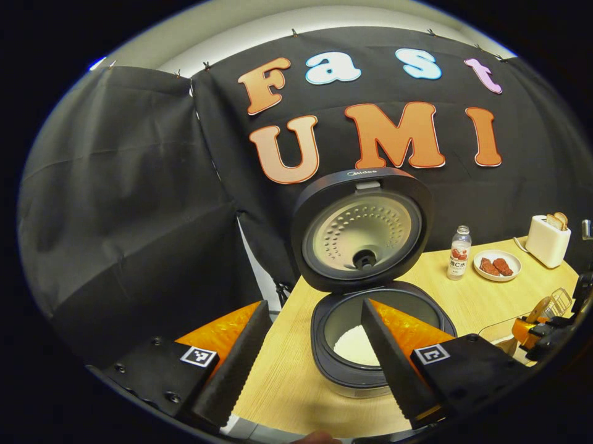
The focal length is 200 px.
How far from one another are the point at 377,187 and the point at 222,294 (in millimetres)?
884

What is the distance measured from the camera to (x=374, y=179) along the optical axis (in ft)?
0.736

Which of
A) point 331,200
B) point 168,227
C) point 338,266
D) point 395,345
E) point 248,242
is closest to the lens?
point 395,345

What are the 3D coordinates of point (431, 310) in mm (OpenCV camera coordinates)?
(236, 180, 256)

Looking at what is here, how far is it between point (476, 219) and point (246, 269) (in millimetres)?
1210

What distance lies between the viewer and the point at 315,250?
32.3 centimetres

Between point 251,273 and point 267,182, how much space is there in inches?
24.92

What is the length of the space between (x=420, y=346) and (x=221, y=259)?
94.2 cm

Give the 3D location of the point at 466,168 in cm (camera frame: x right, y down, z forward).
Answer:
(64.0, -23.9, 51.7)

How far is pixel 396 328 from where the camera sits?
0.092 meters

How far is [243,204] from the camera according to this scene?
1046 millimetres

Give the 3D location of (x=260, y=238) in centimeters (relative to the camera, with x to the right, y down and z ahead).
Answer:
(-21.0, 11.1, 112.3)

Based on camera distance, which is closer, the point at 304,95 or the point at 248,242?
the point at 304,95

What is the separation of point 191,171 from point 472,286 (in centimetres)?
120.5

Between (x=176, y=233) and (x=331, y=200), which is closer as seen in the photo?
(x=331, y=200)

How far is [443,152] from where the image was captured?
0.545 m

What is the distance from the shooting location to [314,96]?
661 millimetres

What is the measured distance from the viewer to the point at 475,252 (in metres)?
0.538

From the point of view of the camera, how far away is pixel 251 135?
2.799 ft

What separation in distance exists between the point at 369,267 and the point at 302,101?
772 mm

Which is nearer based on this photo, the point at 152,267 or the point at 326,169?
the point at 152,267

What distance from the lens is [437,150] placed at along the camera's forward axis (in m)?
0.546

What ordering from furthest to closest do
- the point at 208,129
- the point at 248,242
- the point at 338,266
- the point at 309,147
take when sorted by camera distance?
the point at 248,242, the point at 208,129, the point at 309,147, the point at 338,266
